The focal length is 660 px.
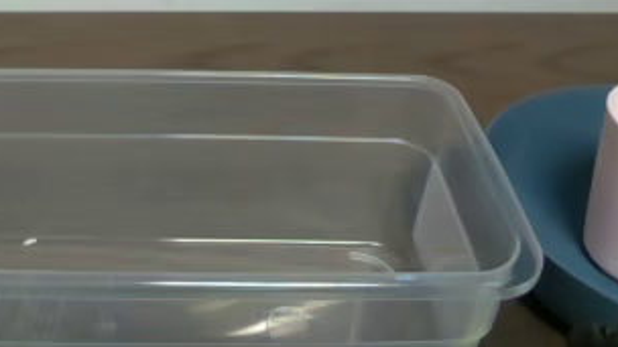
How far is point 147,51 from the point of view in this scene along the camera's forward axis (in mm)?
529

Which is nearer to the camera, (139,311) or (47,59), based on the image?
(139,311)

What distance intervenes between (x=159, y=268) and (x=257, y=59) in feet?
0.798

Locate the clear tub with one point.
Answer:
(106, 274)

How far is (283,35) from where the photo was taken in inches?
22.29

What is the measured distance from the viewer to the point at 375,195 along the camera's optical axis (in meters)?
0.337

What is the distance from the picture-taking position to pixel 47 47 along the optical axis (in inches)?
20.60

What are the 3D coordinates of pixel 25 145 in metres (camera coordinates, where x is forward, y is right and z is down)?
(0.306, -0.136, -0.014)

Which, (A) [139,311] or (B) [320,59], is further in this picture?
(B) [320,59]

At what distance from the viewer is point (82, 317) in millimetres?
205

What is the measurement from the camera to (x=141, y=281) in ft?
0.647

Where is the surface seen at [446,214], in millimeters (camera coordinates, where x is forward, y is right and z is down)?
(291, 58, 17)

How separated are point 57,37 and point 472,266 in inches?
16.58

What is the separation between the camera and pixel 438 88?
300 mm

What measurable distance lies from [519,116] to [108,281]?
27.8 cm

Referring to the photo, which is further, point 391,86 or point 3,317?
point 391,86

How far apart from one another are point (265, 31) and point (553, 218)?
301 mm

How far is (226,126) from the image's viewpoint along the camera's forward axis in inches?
12.18
